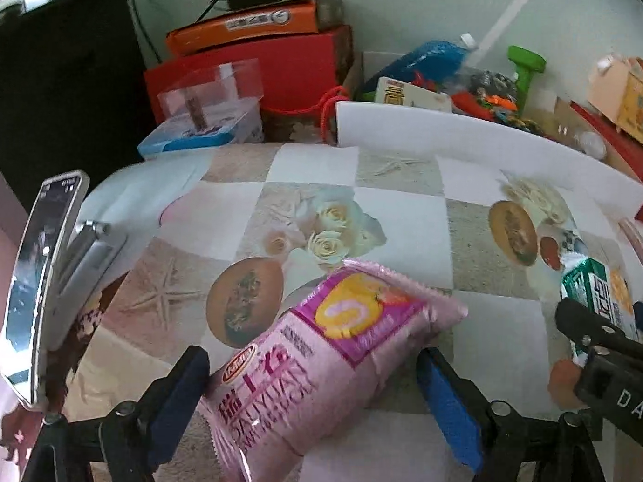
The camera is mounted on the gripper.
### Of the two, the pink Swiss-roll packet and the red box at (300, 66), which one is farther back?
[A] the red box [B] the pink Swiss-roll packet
[A]

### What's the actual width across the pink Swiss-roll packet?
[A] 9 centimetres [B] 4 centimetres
[B]

